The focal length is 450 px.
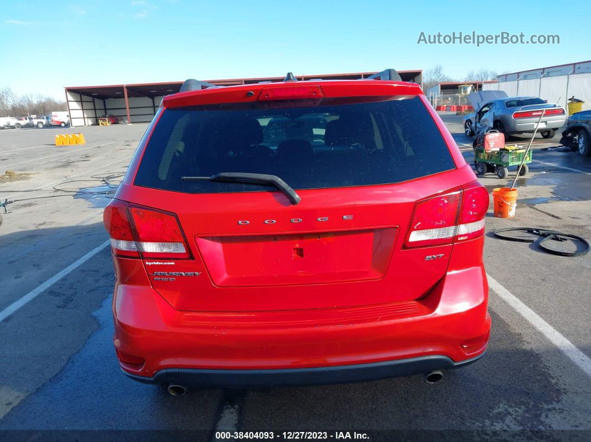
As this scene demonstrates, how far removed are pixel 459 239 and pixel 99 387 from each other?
8.08ft

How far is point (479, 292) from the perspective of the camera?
7.63ft

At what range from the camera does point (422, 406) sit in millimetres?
2689

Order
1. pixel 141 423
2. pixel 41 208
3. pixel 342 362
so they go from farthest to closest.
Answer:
pixel 41 208 → pixel 141 423 → pixel 342 362

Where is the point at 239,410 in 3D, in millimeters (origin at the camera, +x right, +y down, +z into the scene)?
(-336, 1137, 2721)

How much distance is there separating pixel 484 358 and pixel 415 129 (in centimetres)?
176

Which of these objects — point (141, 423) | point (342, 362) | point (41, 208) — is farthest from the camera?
point (41, 208)

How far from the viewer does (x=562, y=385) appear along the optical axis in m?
2.80

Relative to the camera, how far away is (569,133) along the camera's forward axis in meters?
14.0

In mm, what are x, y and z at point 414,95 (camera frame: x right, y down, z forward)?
(649, -684, 2475)

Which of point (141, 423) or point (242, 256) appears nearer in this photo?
point (242, 256)

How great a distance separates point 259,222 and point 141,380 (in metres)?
1.05

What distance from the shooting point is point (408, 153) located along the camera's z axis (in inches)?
91.4

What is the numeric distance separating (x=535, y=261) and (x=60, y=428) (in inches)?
190

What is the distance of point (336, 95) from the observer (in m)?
2.36

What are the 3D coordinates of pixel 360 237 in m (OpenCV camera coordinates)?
(0.32, 0.08, 2.20)

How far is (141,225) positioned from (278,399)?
1.39 metres

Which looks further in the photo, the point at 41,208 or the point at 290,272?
the point at 41,208

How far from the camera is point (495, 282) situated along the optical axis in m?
4.54

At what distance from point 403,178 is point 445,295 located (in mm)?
620

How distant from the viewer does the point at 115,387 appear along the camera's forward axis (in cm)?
301

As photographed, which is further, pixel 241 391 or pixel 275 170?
pixel 241 391

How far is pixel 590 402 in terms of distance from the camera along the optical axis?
103 inches
